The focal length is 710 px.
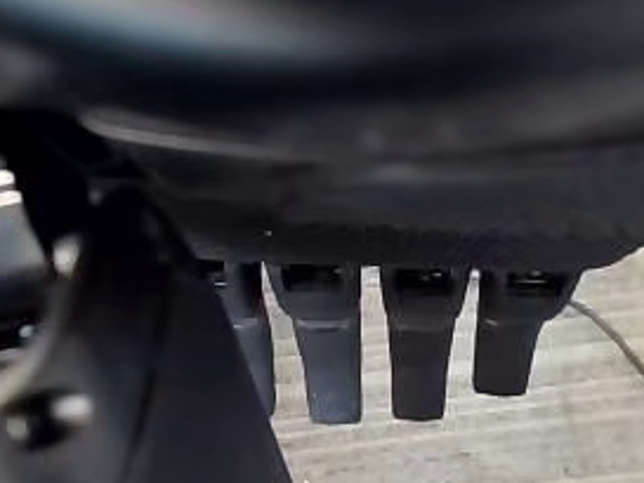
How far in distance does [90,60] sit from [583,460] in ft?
1.960

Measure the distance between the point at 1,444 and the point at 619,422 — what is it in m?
0.599

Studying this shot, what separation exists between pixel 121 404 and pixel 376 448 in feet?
1.943

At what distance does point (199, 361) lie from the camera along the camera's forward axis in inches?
2.60

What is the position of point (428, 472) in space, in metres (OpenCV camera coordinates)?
(0.092, 0.204, 0.600)

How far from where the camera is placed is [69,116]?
58 mm

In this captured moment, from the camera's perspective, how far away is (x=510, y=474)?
22.78 inches

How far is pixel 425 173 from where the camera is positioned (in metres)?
0.065

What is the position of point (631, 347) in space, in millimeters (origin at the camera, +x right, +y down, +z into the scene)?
(265, 90, 577)

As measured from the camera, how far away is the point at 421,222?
0.077 m

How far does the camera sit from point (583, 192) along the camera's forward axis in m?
0.069

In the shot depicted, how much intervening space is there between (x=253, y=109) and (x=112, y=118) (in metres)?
0.010

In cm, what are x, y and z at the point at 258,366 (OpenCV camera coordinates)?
(-1.4, 2.9, 16.2)

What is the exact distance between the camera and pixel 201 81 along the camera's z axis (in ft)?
0.177

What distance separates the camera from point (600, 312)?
0.593 meters

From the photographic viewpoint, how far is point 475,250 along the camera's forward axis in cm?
8.7

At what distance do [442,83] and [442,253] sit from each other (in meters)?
0.036

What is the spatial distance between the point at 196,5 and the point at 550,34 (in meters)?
0.025
